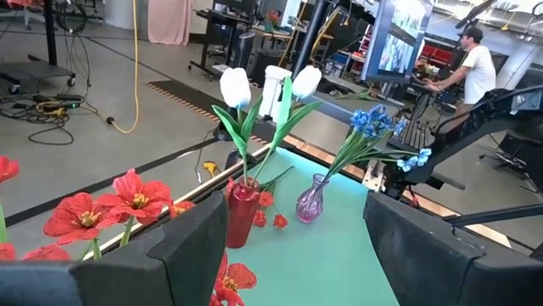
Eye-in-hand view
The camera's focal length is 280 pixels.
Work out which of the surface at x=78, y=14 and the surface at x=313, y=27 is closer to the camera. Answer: The surface at x=313, y=27
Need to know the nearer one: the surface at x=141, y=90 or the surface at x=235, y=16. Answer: The surface at x=141, y=90
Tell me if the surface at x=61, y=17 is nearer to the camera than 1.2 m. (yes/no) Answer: No
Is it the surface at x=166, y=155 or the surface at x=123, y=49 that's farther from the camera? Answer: The surface at x=123, y=49
